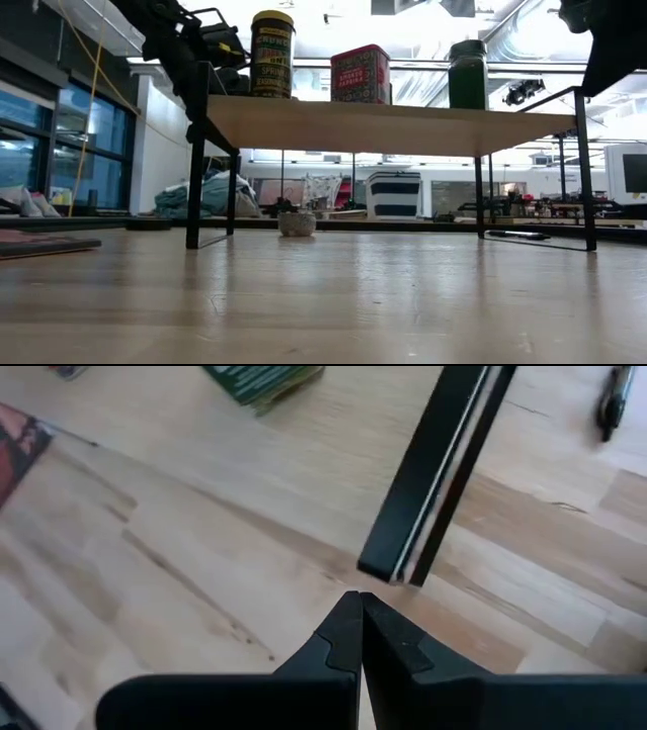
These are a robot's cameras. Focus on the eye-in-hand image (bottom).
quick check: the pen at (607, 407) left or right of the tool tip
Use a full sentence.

In this image, the pen at (607, 407) sits on the gripper's right.

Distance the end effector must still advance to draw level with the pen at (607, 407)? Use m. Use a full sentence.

The pen at (607, 407) lies ahead of the gripper tips, along the gripper axis, by 0.16 metres.

